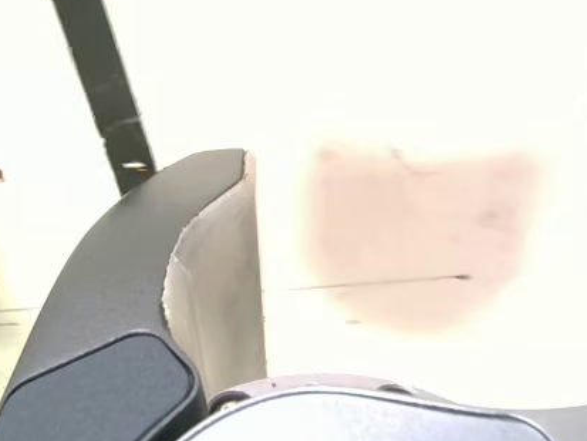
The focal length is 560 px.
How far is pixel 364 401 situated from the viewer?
2.42 inches

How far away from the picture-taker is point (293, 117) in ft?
0.685

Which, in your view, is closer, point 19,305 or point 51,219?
point 51,219

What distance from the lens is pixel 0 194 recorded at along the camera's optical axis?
0.232m

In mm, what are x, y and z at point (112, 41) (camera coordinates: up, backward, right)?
(65, -197, -66)

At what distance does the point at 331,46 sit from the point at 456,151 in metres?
0.062

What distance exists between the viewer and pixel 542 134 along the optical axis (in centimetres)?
20.8

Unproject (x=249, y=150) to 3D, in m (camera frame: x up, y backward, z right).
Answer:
(0.028, -0.217, -0.018)

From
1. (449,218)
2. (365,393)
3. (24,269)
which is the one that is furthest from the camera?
(24,269)

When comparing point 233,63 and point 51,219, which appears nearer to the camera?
point 233,63

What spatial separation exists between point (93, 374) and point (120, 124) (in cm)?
16.1

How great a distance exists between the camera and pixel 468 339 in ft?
0.850

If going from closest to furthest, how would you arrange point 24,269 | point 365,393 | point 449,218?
point 365,393 → point 449,218 → point 24,269

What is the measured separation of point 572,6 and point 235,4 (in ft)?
0.364

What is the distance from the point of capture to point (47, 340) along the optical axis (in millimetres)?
73

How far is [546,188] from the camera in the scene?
219 mm

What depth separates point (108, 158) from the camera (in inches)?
8.69

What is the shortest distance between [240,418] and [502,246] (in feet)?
0.640

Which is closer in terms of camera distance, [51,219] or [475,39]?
[475,39]

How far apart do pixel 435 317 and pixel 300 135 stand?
0.105 metres

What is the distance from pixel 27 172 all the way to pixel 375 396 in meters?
0.208

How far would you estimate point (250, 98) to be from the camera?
20.6 cm

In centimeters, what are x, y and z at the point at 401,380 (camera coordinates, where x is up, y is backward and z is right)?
(-7.7, -27.5, 5.2)
